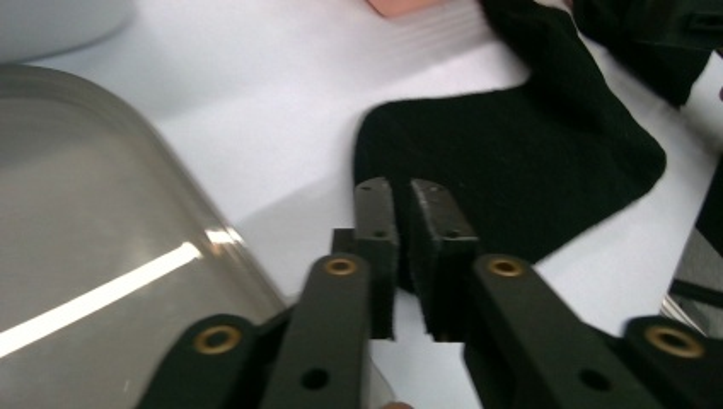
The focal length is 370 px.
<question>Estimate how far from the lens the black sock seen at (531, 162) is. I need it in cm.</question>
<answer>About 16.8 centimetres.</answer>
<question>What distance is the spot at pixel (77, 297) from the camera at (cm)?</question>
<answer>About 8.7 centimetres.</answer>
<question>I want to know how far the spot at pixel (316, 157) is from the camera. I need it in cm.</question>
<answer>About 13.3 centimetres.</answer>
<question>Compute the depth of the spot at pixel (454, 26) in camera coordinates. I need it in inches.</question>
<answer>About 8.0 inches.</answer>
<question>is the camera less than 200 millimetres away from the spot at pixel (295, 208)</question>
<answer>Yes.</answer>
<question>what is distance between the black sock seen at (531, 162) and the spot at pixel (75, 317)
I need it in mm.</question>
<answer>About 172 millimetres.</answer>
